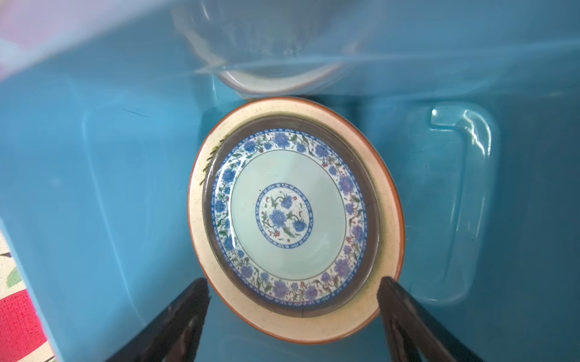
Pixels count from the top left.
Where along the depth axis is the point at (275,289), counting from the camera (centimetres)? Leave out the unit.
17.8
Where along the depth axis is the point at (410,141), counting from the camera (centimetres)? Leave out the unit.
17.6
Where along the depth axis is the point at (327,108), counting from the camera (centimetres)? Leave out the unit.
13.5
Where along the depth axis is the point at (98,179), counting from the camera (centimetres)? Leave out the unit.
17.4
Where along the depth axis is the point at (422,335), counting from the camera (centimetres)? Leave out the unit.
6.5
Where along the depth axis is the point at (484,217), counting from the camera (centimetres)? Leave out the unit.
16.6
